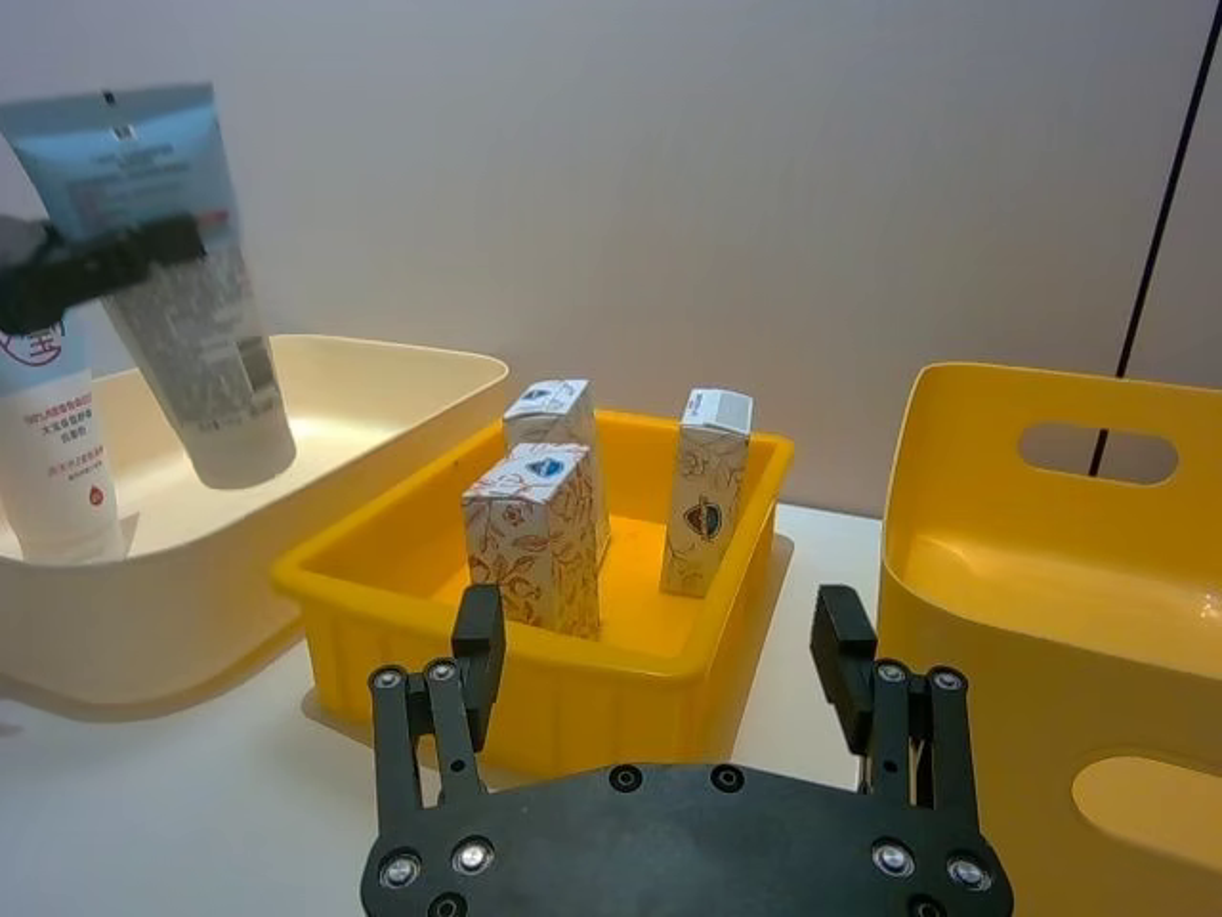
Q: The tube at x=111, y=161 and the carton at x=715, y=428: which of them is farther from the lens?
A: The carton lies farther out.
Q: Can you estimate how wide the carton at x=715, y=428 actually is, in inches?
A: Looks like 1.3 in.
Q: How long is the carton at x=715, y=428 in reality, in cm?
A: 11.1 cm or so.
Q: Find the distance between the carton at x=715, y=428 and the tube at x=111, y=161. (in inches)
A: Close to 10.8 in.
